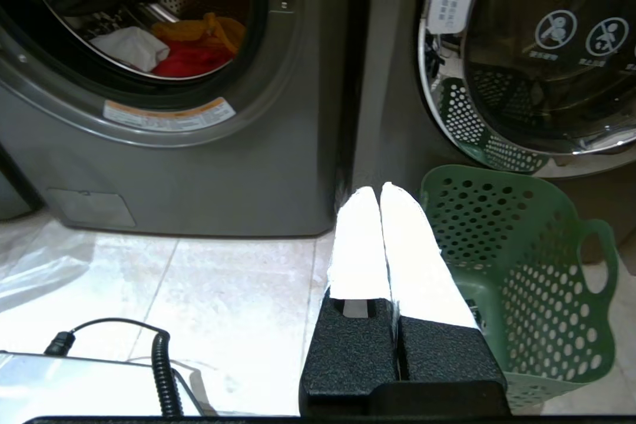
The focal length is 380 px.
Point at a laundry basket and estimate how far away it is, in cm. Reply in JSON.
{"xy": [523, 277], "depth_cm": 77.0}
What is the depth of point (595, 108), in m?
0.625
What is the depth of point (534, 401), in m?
0.551
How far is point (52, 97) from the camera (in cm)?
66.4
